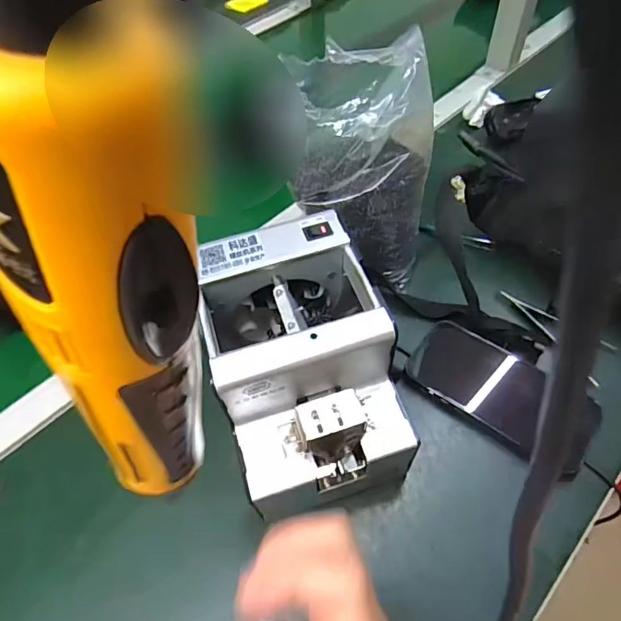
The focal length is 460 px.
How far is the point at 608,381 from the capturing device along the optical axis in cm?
41.8

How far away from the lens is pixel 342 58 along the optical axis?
16.65 inches

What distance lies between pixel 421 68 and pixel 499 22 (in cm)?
44.7

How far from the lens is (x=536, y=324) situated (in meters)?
0.459

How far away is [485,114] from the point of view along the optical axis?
0.646 m

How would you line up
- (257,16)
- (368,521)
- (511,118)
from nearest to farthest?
(368,521) < (511,118) < (257,16)

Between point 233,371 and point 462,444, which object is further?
point 462,444

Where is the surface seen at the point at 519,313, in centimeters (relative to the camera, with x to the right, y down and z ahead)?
(21.5, 0.3, 47.5)

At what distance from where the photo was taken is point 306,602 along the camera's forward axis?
0.567 feet

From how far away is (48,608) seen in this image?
0.364 m

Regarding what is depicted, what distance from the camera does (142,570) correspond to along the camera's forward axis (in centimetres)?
40.2

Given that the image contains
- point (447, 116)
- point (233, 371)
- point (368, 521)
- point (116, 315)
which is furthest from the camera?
point (447, 116)

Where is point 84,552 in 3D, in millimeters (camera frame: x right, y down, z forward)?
(-189, 202, 387)

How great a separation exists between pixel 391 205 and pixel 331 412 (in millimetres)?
234

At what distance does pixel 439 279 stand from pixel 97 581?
17.83 inches

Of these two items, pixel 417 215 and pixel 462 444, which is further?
pixel 417 215

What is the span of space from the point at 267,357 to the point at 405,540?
191 mm

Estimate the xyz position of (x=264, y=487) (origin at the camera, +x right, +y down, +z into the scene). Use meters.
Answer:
(-0.031, 0.120, 0.315)

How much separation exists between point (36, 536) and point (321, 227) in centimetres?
34.0

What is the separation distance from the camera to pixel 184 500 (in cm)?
42.5

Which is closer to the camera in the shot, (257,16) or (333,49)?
(333,49)

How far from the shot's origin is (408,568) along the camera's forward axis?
1.148ft

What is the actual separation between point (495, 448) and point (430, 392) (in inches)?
2.83
